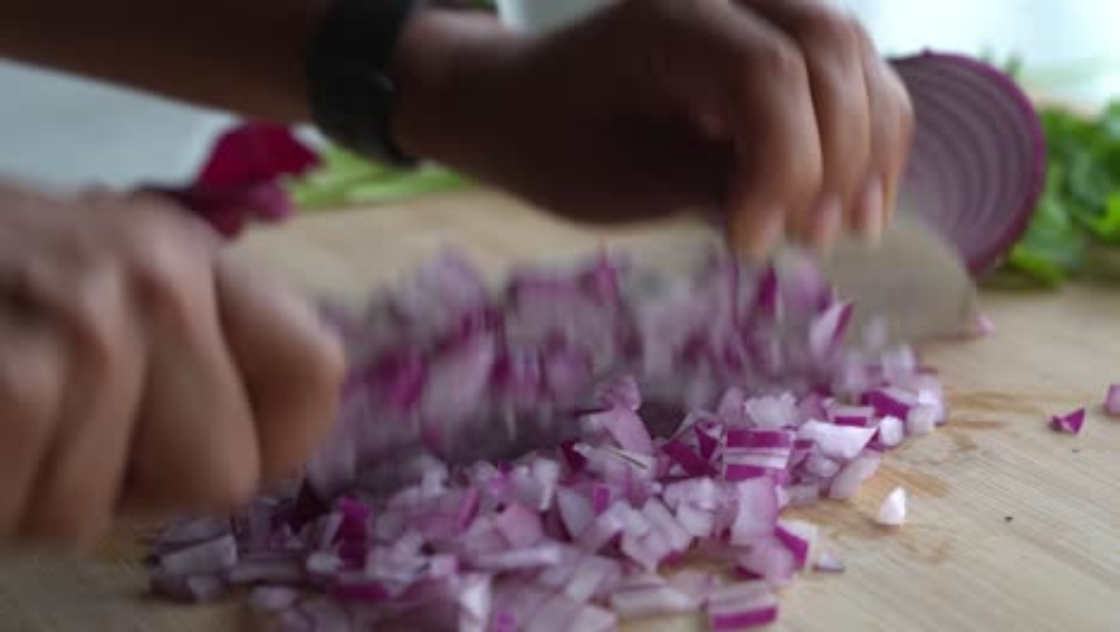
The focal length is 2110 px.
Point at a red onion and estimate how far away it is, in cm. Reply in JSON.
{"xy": [972, 154], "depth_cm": 73.7}
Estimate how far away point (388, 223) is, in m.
0.824
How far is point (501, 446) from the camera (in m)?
0.618
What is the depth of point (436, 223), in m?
0.824
